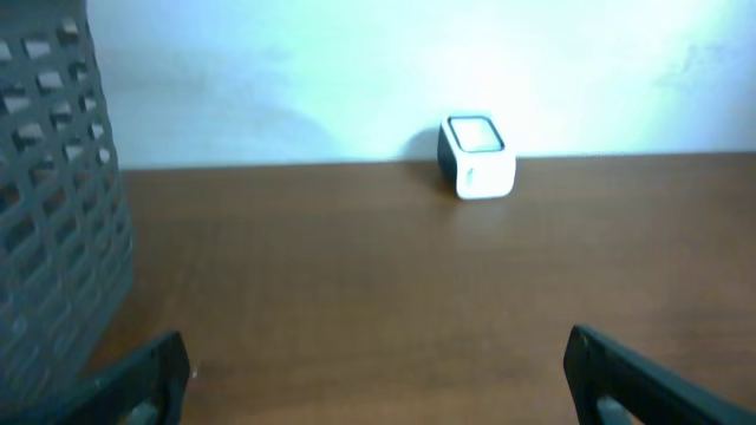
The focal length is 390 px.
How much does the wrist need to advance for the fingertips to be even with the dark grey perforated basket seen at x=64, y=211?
16.3 cm.
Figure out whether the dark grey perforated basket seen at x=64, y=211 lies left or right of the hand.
Left.
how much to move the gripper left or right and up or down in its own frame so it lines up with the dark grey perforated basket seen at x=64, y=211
Left 21.7 cm; down 4.2 cm.
